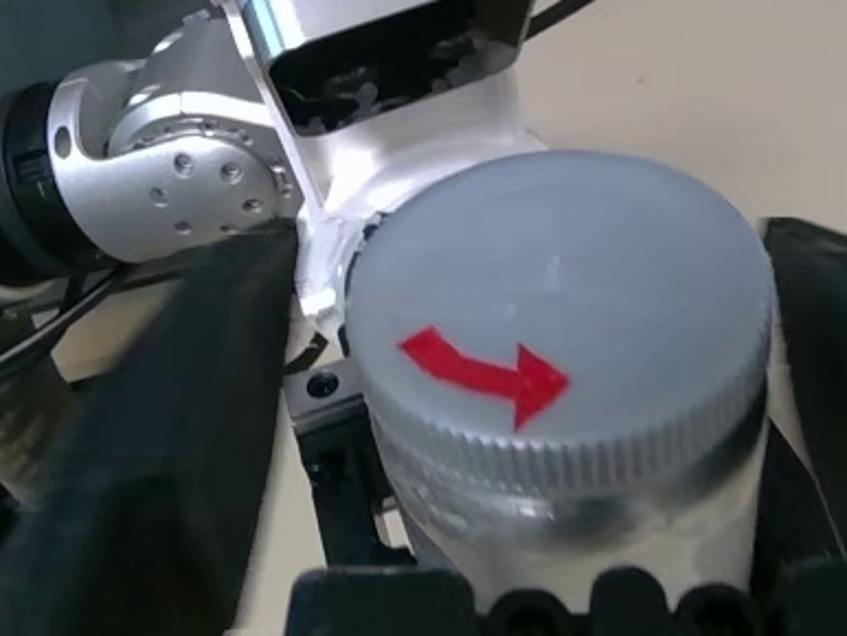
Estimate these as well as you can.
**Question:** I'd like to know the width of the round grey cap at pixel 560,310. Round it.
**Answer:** 5 cm.

